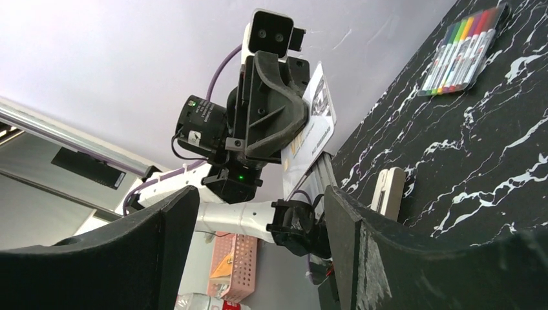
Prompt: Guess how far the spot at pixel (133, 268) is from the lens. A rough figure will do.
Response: That's 0.08 m.

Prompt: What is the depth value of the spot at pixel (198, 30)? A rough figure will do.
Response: Estimated at 0.62 m.

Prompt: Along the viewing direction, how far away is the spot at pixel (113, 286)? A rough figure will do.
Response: That's 0.07 m.

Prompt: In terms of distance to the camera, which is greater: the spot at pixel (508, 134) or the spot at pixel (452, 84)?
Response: Probably the spot at pixel (452, 84).

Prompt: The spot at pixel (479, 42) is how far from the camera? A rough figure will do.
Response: Somewhere near 0.43 m.

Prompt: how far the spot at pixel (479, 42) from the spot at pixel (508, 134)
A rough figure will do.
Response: Roughly 0.18 m in a straight line.

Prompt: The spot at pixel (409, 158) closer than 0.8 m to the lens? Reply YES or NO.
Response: YES

